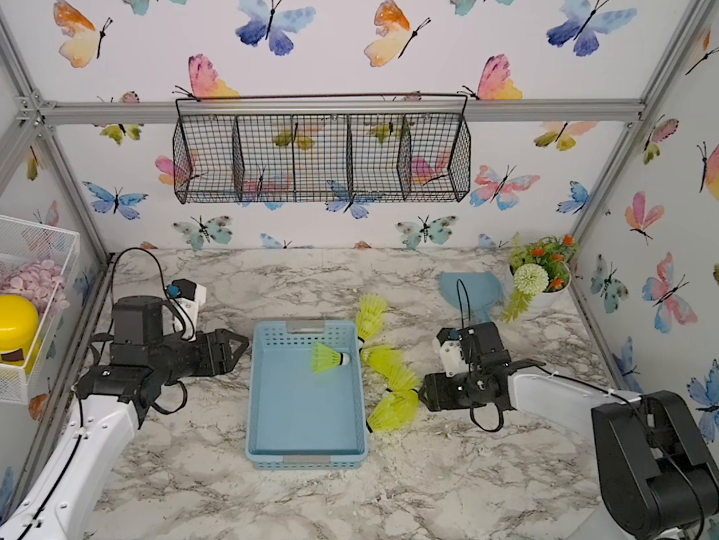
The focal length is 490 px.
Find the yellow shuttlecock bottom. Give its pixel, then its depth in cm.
(323, 356), 99.7 cm
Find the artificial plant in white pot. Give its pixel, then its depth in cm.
(541, 270), 98.8 cm
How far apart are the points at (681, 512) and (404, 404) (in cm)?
52.2
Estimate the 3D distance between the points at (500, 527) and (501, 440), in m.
0.161
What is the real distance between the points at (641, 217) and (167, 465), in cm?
105.7
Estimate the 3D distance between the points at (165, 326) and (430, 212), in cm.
68.0
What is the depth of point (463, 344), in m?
0.800
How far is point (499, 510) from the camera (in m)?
0.848
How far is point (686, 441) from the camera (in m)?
0.486
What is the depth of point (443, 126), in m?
0.958
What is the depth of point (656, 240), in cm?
96.6
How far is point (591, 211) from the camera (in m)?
1.134
